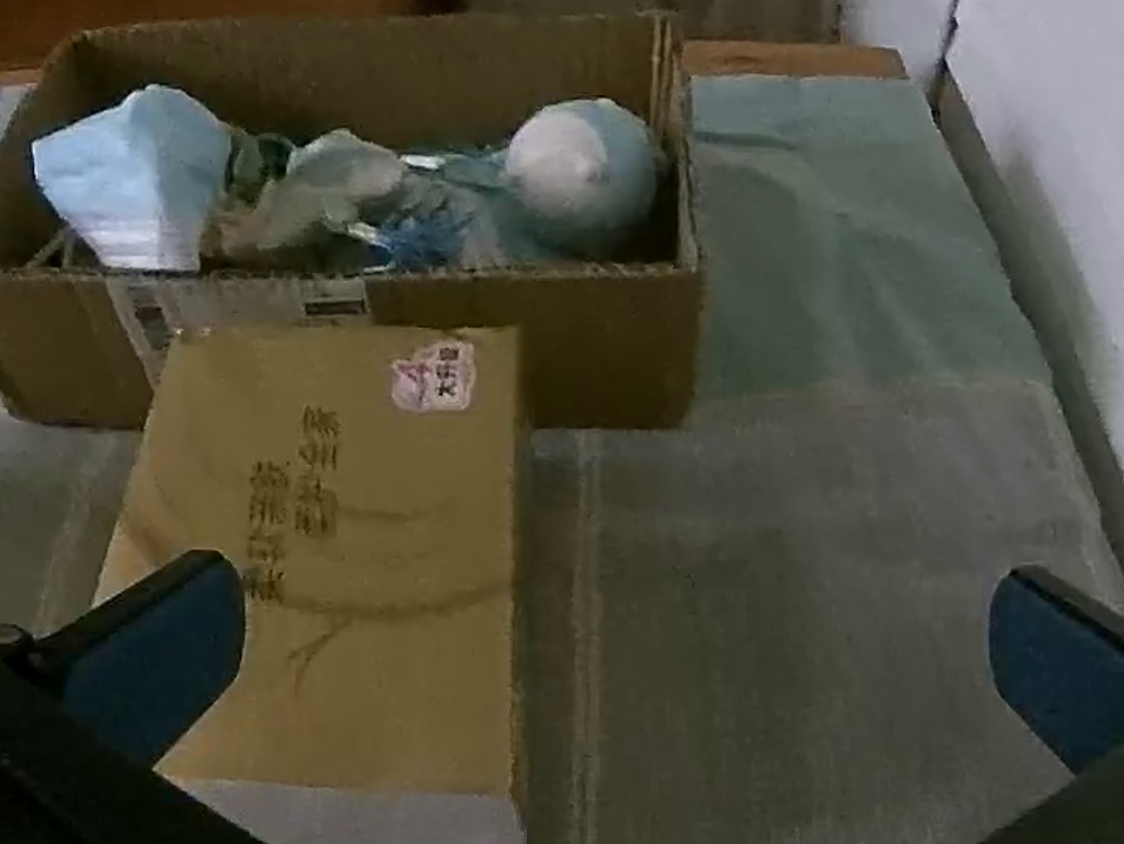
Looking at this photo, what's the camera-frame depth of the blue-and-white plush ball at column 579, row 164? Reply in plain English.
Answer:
It's 337mm away.
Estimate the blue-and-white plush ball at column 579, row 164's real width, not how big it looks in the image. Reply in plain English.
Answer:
I'd put it at 46mm.
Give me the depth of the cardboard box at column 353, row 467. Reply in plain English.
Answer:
It's 257mm away.
